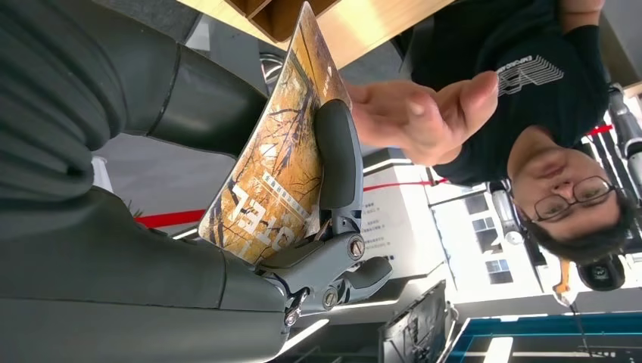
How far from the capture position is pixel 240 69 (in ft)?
4.995

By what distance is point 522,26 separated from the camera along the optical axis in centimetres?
67.5
